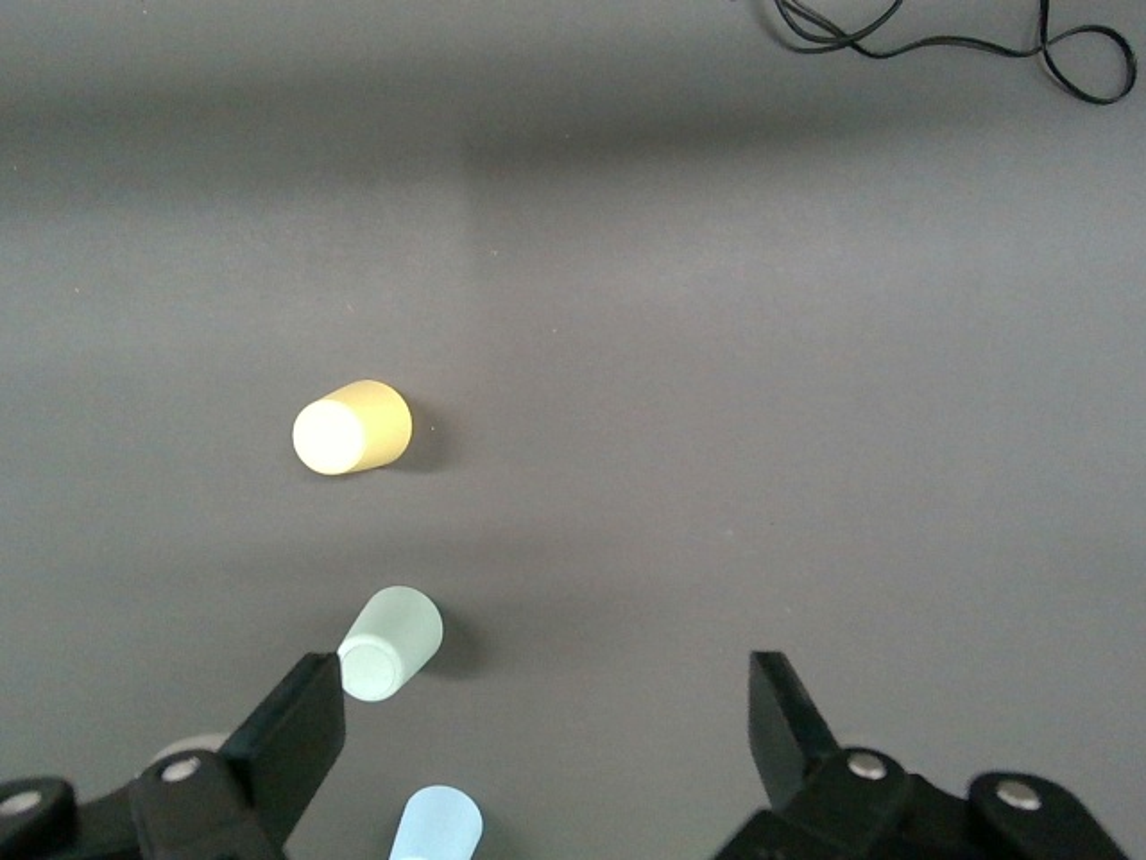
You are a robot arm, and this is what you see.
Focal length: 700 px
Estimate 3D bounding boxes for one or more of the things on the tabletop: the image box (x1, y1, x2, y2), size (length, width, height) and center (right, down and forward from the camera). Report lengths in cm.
1. yellow cylinder: [292, 380, 412, 475], [6.7, 6.4, 8.4], [-17.2, -0.5, 56.0] cm

